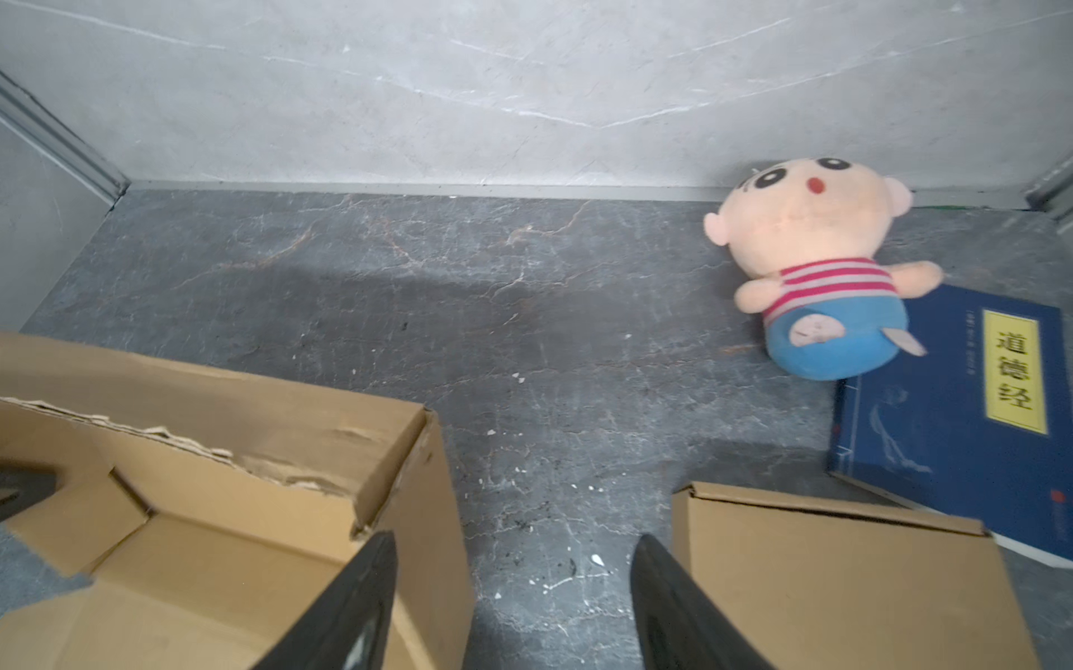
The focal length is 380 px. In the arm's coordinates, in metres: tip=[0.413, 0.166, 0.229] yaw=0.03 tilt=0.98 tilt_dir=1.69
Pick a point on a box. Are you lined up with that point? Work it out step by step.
Box: pixel (847, 584)
Going straight down, the gripper lands at: (546, 556)
Offset right in the image ≈ 0.173 m
Offset up in the image ≈ -0.015 m
Image right, in the arm's axes = (cos(yaw), sin(yaw)) = (cos(0.03), sin(0.03)) = (1.000, 0.030)
Image up, in the arm's axes = (-sin(yaw), cos(yaw)) = (-0.030, 1.000)
Move = offset right * image right + offset up * image up = 0.173 * (1.000, 0.030) + (-0.015) * (-0.030, 1.000) = (0.173, -0.010) m
Goal = tip + move = (0.413, 0.166) + (0.173, -0.010) = (0.586, 0.156) m
Length of the move = sqrt(0.173^2 + (-0.010)^2) = 0.173 m
Lined up (within 0.02 m)? 0.173 >= 0.02, so no
